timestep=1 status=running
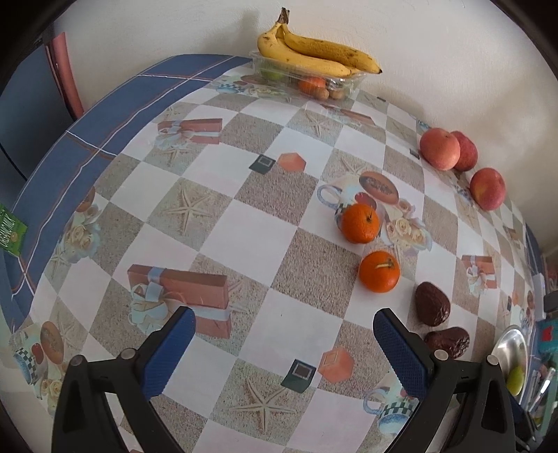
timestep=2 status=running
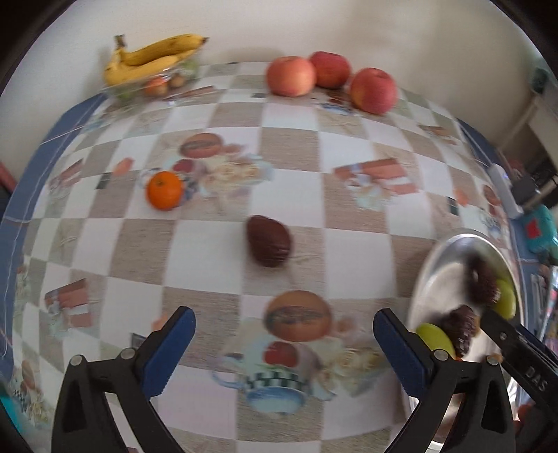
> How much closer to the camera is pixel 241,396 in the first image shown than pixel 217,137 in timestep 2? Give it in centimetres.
8.3
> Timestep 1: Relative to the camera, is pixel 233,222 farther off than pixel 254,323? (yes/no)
yes
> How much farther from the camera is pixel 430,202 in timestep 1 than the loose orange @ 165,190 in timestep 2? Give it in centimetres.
6.8
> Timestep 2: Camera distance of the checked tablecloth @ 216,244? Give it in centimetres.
17.3
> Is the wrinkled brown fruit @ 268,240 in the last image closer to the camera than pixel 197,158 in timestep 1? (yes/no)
yes
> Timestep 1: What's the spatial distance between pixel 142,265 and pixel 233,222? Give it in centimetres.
9.2
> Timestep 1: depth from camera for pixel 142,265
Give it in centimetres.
15.8
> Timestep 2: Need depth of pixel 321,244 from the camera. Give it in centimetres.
18.0
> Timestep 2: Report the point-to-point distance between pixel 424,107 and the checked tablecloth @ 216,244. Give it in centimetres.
46.8
